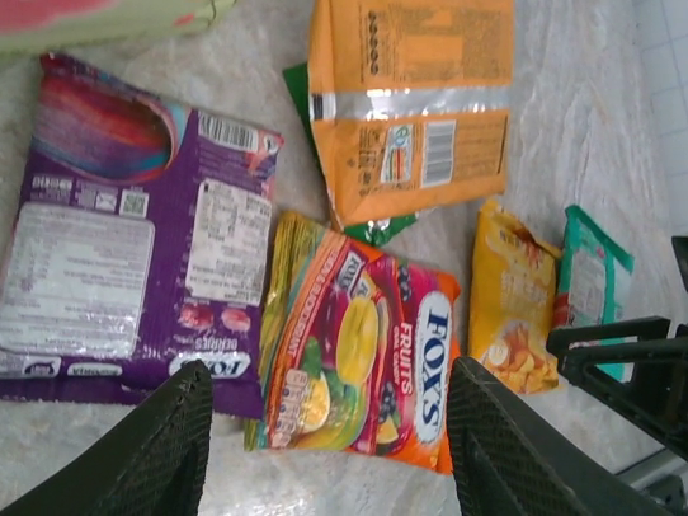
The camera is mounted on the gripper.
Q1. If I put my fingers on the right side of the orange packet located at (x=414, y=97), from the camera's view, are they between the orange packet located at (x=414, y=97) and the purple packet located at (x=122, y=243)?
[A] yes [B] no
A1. [B] no

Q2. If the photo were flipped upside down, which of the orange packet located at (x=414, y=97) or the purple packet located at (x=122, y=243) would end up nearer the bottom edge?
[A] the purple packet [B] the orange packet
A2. [B] the orange packet

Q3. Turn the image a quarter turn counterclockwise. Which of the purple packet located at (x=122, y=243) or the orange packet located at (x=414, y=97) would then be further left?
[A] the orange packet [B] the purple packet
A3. [A] the orange packet

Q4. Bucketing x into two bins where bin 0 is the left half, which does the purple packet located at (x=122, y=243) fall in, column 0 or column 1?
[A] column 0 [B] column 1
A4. [A] column 0

